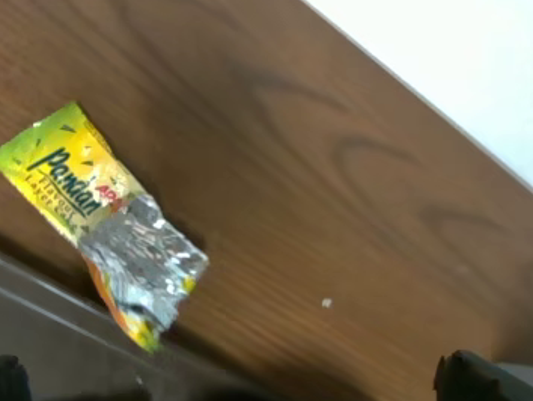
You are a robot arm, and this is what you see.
Taking the snack wrapper at 56,160 as zero, is the gripper's sideways error toward the camera's right or left?
right
From the camera's view, if the gripper moved a little rightward, would the space between it and the snack wrapper at 56,160 get larger or smaller?
larger
